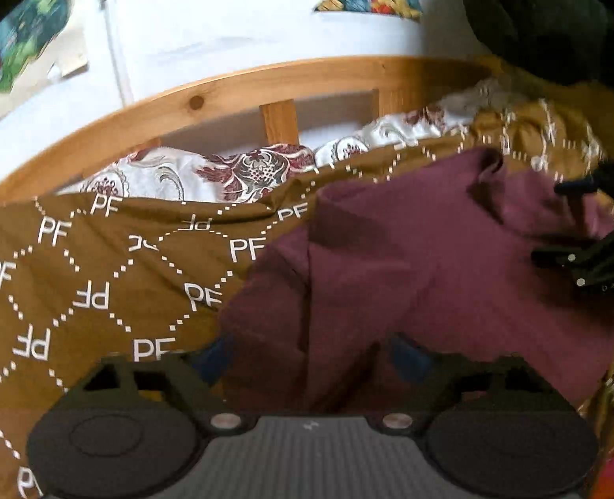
Measured from the camera, the closer of the point at (x=213, y=310) and the point at (x=258, y=64) is the point at (x=213, y=310).
The white wall at (x=230, y=30) appears at a camera distance of 14 inches.
The actual distance between the point at (x=213, y=310) and the maroon garment at (x=408, y=259) is close to 7 inches.
